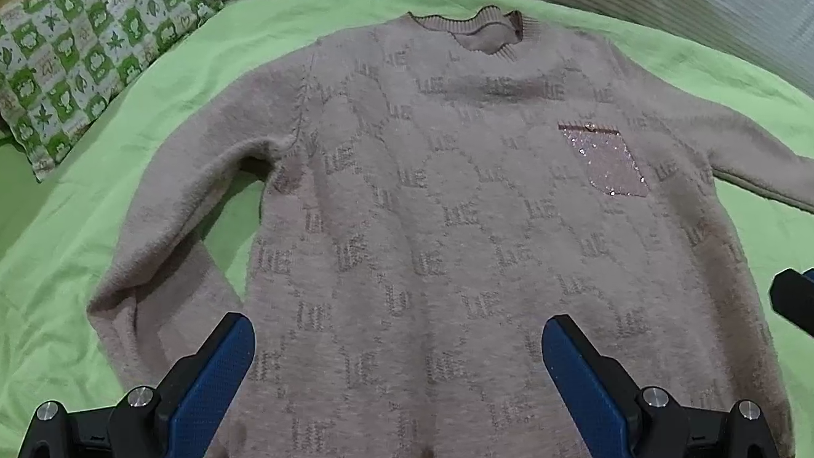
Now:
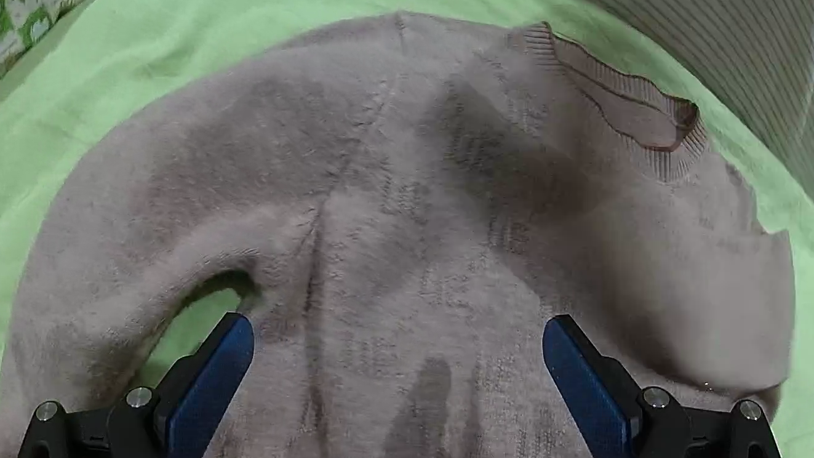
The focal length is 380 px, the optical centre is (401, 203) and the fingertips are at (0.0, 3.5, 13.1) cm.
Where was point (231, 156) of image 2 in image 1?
[245, 115]
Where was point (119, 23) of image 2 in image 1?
[159, 90]
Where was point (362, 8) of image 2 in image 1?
[302, 42]
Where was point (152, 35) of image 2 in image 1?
[185, 88]
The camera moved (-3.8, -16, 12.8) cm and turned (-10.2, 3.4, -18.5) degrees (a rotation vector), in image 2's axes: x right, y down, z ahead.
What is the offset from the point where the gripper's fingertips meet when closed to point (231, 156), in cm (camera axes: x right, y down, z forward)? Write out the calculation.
Match in image 1: (245, 115)
Lens distortion: too large to triangulate
Estimated depth: about 16.8 cm
Right of the camera: about -8.2 cm
Down from the camera: about -2.3 cm
Offset = (right, down, depth) - fingertips = (-8.2, -2.3, 16.8) - (0.0, 3.5, 13.1) = (-8.2, -5.8, 3.7) cm
Would closing now pinch that exact spot? no
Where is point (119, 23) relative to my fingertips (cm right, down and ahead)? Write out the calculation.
Match in image 1: (159, 90)
Lens distortion: too large to triangulate
Estimated depth: about 19.2 cm
Right of the camera: about -20.1 cm
Down from the camera: about -12.9 cm
Offset = (right, down, depth) - fingertips = (-20.1, -12.9, 19.2) - (0.0, 3.5, 13.1) = (-20.1, -16.4, 6.1) cm
Would closing now pinch that exact spot? no
